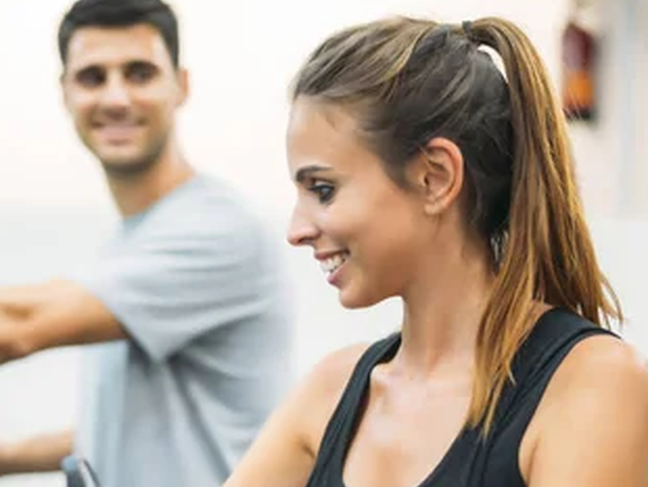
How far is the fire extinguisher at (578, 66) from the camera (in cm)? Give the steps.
Endpoints: (575, 20), (575, 121)
Physical span ≈ 32.1 cm
Span in the image = 121 - 20 = 101 px
Focal length ≈ 1670 px
Depth = focal length · physical span / span in the image = 1670 · 32.1 / 101 = 530.8 cm
